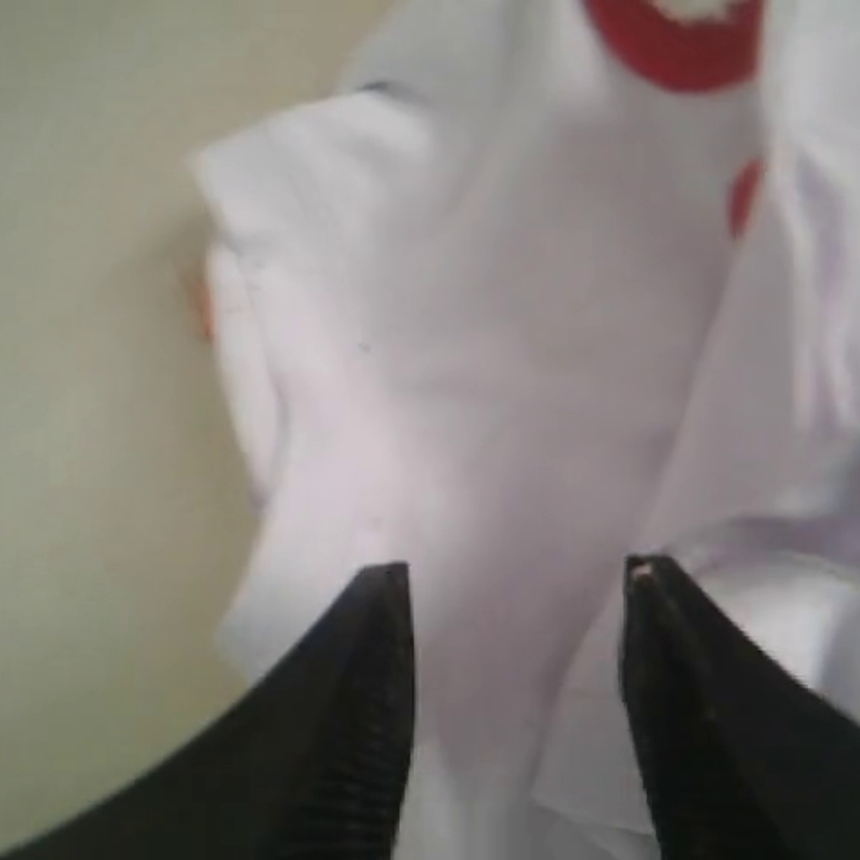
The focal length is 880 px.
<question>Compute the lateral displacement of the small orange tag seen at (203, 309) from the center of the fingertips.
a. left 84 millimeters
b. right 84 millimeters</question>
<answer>a</answer>
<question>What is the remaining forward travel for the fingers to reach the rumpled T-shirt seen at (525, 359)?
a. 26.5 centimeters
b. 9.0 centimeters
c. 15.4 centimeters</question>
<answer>b</answer>
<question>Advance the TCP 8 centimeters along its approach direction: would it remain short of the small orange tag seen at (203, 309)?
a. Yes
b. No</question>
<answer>a</answer>
